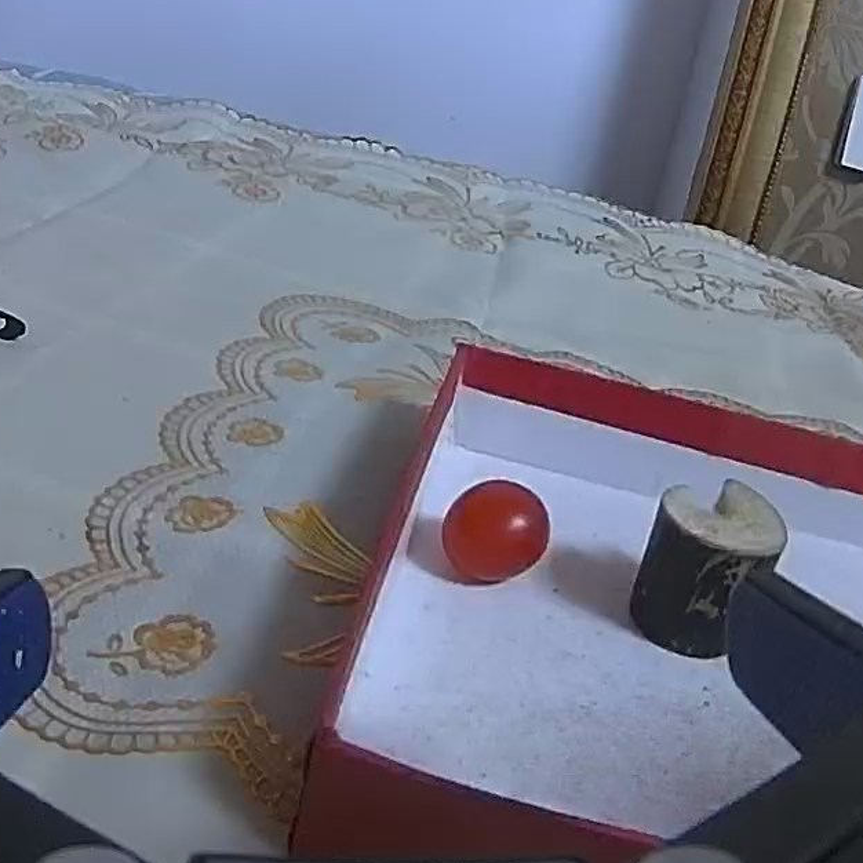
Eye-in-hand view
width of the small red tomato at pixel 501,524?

It's about 2.8 cm across.

